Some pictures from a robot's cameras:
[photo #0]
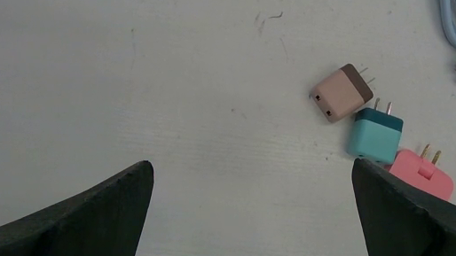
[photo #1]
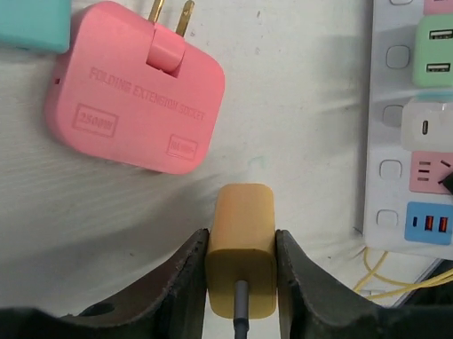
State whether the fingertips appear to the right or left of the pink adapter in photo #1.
right
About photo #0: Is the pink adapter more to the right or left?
right
